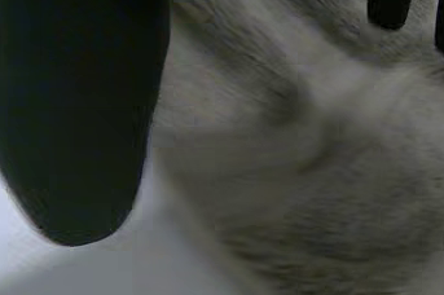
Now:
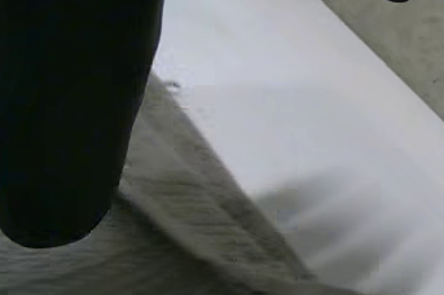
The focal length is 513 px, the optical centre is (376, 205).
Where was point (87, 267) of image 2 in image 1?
[386, 122]
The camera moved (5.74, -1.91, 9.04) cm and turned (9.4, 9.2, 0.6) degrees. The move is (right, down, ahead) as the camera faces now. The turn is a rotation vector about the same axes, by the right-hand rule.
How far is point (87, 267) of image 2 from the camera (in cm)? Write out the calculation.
Match in image 1: (386, 122)
Lens distortion: small
Without the rotation = (386, 122) rotated by (-9.4, -9.2, -0.6) degrees = (303, 207)
Disparity in x = 303 - 87 = 216 px
Pixels from centre = 303 - 376 = -73 px
Depth = (focal length * move right - pixels from centre * move ahead) / disparity = (513 * 5.74 - (-73) * 9.04) / 216 = (2944.62 - (-659.92)) / 216 = 3604.54 / 216 = 16.7 cm
